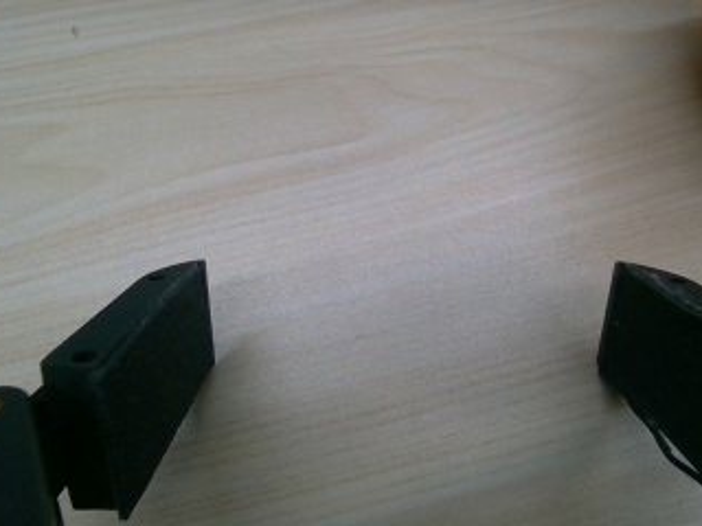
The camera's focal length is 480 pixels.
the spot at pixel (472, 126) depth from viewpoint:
0.136 metres
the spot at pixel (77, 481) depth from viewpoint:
0.064 metres
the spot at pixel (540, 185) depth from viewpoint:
0.126 metres
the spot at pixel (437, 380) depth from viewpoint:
0.105 metres
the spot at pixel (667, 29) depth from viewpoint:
0.152 metres
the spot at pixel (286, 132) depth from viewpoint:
0.139 metres
